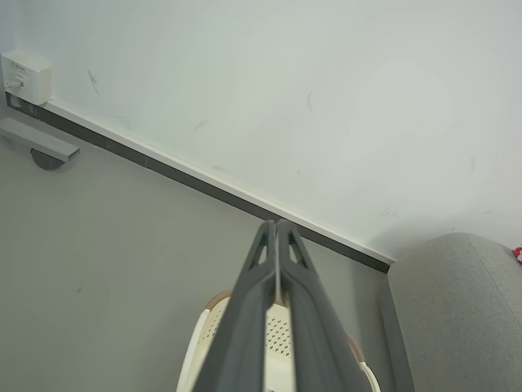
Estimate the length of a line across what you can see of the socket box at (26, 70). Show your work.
True size ≈ 10.6 cm
Endpoints: (26, 54), (26, 100)
Size in pixels = 100 − 54 = 46 px
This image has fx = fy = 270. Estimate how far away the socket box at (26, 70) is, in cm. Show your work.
Depth = focal length × true size ÷ size in pixels = 270 × 10.6 ÷ 46 = 62.2 cm
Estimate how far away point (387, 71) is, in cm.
54.2
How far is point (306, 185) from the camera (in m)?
0.738
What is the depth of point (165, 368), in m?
0.449
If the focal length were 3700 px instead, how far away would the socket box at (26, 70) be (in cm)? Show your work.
Depth = focal length × true size ÷ size in pixels = 3700 × 10.6 ÷ 46 = 852.6 cm
